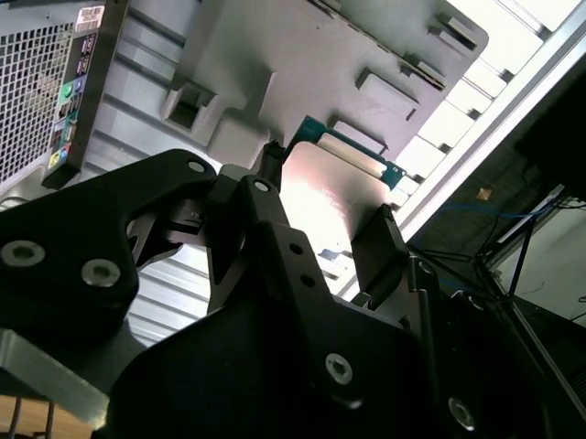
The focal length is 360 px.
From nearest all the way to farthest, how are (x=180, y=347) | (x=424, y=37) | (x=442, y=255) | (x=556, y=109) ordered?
(x=180, y=347) → (x=424, y=37) → (x=556, y=109) → (x=442, y=255)

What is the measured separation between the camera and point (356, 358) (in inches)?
2.80

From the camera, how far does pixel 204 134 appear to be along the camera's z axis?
0.344 meters

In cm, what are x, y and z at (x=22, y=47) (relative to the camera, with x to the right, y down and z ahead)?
(-15.4, -9.7, 20.5)

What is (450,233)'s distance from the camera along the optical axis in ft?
4.582

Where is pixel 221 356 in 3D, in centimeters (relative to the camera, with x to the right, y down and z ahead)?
(-1.3, 2.5, 6.5)

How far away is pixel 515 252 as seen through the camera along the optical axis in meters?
1.238

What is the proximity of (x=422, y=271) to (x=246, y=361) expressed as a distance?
0.241 feet

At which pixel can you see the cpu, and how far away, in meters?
[324,196], 0.152 meters

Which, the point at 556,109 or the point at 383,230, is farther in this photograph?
the point at 556,109

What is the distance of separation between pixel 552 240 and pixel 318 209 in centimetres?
139.7

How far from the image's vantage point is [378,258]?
0.136 meters

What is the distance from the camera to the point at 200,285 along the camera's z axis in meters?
0.460

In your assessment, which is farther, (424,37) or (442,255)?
(442,255)

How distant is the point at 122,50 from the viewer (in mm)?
301

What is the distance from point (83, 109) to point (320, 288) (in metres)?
0.321

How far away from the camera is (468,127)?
13.40 inches

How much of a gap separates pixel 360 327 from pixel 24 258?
0.223 feet
